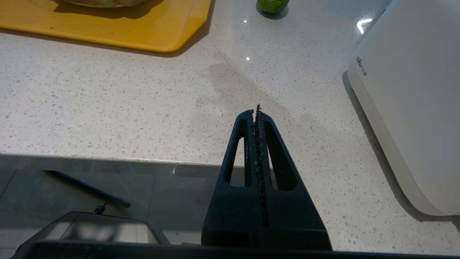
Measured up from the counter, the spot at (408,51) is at 0.106 meters.
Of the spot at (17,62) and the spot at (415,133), the spot at (17,62) is lower.
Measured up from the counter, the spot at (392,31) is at 0.104 meters.
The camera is 0.238 meters above the counter.
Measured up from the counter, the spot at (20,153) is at 0.000 meters.
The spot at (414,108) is 0.079 meters above the counter.
